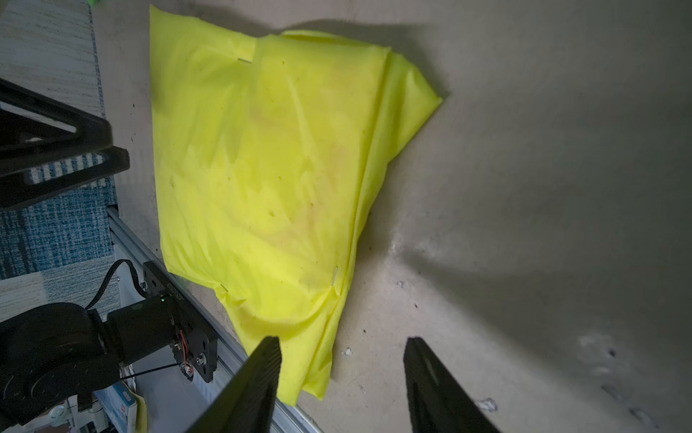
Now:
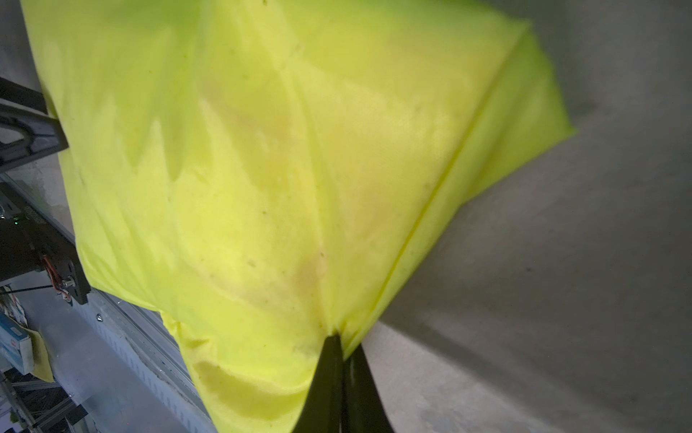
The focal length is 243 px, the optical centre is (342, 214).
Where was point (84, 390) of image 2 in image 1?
out of view
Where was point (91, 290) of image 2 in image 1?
[218, 369]
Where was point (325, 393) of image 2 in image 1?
on the gripper
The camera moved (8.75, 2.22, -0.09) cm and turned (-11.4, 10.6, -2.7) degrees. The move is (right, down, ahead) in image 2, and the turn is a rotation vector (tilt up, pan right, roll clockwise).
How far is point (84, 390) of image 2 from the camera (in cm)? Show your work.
In image 1: out of view, so can't triangulate
Depth ≈ 48.7 cm
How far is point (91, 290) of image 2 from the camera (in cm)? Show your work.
In image 1: (218, 369)
Lens distortion: small, but non-square pixels can throw off triangulation
Depth ≈ 28.1 cm
